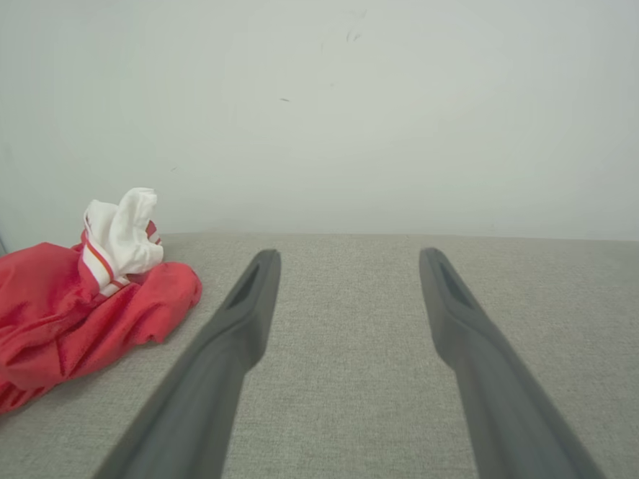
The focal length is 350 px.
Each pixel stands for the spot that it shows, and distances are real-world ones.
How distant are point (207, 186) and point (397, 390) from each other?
1.736ft

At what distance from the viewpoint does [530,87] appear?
52.0cm

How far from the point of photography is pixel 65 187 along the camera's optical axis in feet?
2.294

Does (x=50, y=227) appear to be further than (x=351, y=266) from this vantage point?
Yes

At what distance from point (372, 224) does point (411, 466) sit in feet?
1.593

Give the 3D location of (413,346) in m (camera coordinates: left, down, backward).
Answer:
(-0.076, 0.088, -0.282)

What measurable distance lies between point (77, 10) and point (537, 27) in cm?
70.1

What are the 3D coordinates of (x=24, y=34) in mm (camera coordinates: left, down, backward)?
(468, -326, -582)

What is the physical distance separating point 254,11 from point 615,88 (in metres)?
0.584

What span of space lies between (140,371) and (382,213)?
466 millimetres

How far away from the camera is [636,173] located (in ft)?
1.819

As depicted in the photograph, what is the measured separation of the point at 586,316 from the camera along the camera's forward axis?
0.983 ft

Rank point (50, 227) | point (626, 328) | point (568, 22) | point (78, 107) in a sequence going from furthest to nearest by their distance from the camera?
1. point (50, 227)
2. point (78, 107)
3. point (568, 22)
4. point (626, 328)

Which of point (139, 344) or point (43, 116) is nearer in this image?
point (139, 344)

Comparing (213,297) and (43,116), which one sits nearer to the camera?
(213,297)

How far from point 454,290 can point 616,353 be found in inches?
11.20

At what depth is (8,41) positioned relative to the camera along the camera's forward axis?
590 millimetres

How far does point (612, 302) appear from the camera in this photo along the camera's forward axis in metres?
0.315

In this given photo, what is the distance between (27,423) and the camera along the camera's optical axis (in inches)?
9.85

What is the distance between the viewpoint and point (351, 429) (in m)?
0.226

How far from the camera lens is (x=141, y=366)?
0.287 metres

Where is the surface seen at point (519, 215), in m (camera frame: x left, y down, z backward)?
(-0.371, -0.045, -0.616)

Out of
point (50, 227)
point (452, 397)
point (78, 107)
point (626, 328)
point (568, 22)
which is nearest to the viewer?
point (452, 397)
